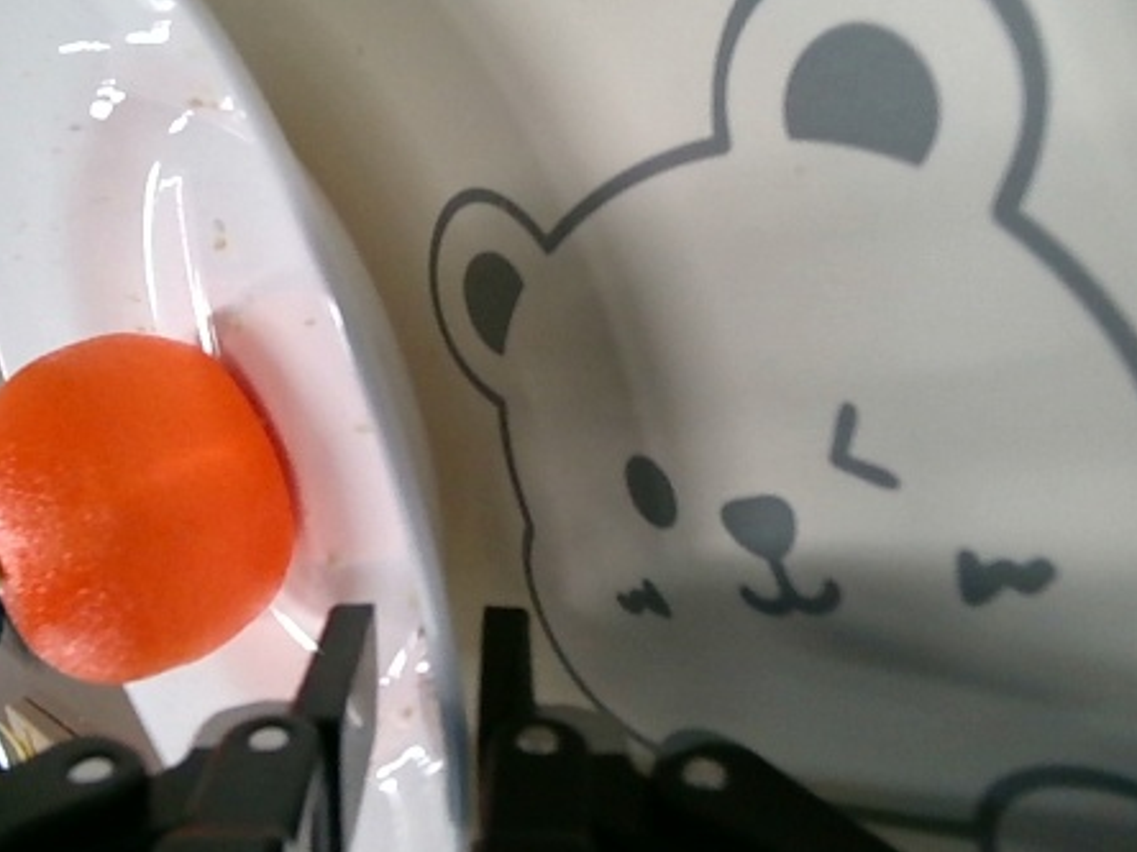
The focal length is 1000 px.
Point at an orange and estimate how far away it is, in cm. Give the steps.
Location: (126, 482)
Edges: (74, 346), (187, 662)
Size in the image = sqrt((187 - 74)^2 + (662 - 346)^2) = 336 px
Real size ≈ 7.0 cm
Distance from the camera = focal length * real size / size in the image = 1000 * 7.0 / 336 = 20.8 cm
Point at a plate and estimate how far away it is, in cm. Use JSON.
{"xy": [139, 195], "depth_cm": 23.6}
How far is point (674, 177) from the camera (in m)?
0.119
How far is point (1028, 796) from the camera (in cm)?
10.3
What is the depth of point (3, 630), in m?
0.769
